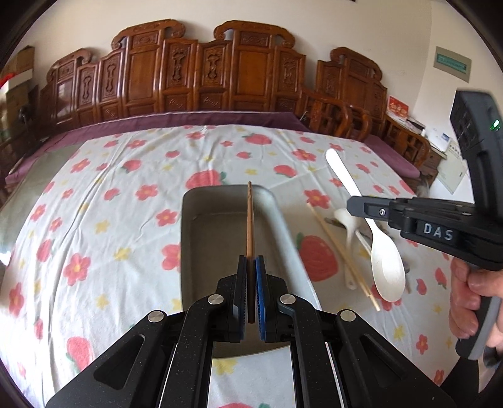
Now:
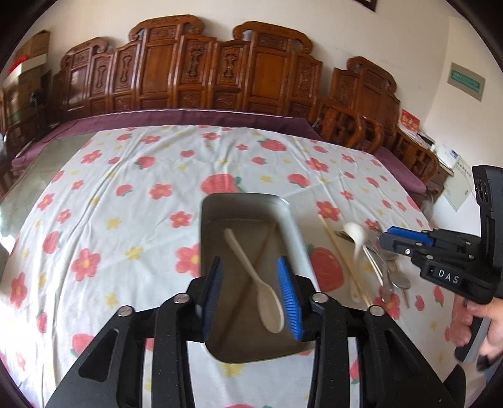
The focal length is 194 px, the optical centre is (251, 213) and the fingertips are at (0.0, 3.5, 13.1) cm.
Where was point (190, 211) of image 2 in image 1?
[176, 208]
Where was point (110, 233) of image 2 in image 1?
[99, 236]
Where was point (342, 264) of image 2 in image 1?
[335, 251]
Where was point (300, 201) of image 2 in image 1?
[287, 191]
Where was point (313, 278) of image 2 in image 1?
[302, 268]
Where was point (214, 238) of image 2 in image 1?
[200, 233]
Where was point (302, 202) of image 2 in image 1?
[289, 192]
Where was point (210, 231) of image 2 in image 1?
[195, 227]
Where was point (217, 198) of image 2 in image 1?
[198, 192]
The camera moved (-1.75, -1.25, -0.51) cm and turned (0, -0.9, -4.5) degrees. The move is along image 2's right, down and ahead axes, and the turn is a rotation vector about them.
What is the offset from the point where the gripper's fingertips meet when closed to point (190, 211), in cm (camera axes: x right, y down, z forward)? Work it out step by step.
Match in image 1: (176, 208)
Lens distortion: too large to triangulate
Depth ~ 30.1 cm
Right of the camera ~ -9.7 cm
Down from the camera ~ -0.4 cm
Offset = (right, down, depth) - fingertips = (-9.7, -0.4, 30.1) - (0.0, 3.5, 13.1) = (-9.7, -3.9, 17.0) cm
If I closed now, would that point be between the fingertips? no
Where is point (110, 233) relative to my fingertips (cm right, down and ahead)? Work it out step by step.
Match in image 1: (99, 236)
Lens distortion: too large to triangulate
Depth ~ 23.9 cm
Right of the camera ~ -21.6 cm
Down from the camera ~ 3.0 cm
Offset = (right, down, depth) - fingertips = (-21.6, 3.0, 23.9) - (0.0, 3.5, 13.1) = (-21.6, -0.5, 10.8) cm
If I closed now, would that point be between the fingertips? no
